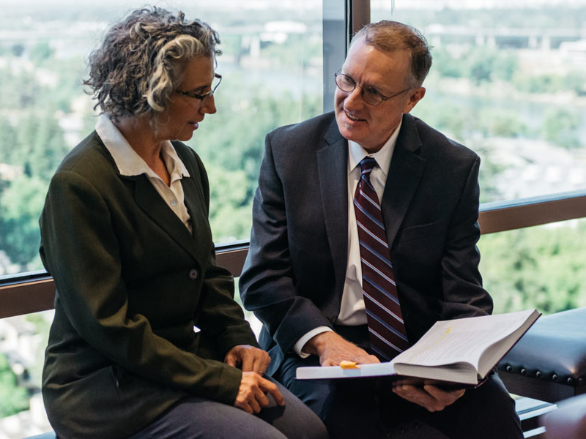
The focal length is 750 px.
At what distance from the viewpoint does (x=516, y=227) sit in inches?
134

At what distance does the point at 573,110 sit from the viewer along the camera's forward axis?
374cm

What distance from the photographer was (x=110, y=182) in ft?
5.85

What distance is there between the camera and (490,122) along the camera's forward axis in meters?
3.42

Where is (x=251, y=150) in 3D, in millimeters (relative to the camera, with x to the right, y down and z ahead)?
(-156, -261, 2812)

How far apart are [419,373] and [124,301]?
2.37ft

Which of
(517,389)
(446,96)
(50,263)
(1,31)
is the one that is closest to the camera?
(50,263)

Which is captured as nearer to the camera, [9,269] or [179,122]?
[179,122]

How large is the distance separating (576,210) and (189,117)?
2.35 meters

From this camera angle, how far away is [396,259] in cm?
227

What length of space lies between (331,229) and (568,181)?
74.3 inches

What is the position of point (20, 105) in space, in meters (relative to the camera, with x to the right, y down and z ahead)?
(-0.83, -0.35, 2.27)

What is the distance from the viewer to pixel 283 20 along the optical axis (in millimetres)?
2805

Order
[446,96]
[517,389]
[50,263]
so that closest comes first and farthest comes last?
[50,263]
[517,389]
[446,96]

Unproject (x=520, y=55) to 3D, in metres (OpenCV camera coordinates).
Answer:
(1.05, -0.76, 3.47)

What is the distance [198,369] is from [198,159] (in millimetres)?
665

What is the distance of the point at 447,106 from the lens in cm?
331

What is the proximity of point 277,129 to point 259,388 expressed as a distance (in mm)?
857

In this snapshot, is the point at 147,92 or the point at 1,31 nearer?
the point at 147,92

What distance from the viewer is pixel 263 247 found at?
2.29m

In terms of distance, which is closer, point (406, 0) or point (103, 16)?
point (103, 16)

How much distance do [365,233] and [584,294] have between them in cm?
222

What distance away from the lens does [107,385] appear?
1784mm
